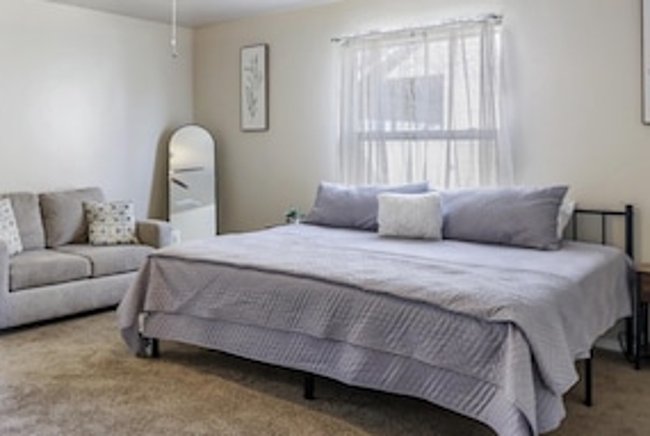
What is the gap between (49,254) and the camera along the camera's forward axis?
4.47 metres

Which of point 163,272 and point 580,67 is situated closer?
point 163,272

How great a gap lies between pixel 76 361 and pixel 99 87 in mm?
2818

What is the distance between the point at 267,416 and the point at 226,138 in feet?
12.0

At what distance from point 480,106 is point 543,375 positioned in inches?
102

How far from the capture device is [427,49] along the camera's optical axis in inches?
204

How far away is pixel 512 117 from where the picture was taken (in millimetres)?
4922

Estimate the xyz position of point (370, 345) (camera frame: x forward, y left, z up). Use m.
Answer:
(3.08, -0.16, -0.54)

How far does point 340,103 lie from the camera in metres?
5.60

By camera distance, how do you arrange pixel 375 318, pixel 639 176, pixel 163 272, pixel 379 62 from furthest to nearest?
1. pixel 379 62
2. pixel 639 176
3. pixel 163 272
4. pixel 375 318

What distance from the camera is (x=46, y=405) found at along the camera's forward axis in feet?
10.1

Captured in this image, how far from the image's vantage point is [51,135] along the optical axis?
523 cm

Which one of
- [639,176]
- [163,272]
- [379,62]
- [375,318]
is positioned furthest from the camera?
[379,62]

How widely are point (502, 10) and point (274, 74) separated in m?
1.99

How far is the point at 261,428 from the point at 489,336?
104 cm

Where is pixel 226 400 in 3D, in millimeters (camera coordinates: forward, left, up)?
(3341, 501, -886)

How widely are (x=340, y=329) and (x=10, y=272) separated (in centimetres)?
228

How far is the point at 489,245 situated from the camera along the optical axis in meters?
4.42

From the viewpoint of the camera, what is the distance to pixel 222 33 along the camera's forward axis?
250 inches

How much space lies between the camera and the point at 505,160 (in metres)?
4.94

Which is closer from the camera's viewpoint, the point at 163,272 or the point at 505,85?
the point at 163,272

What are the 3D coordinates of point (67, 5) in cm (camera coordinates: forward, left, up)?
(521, 216, 179)
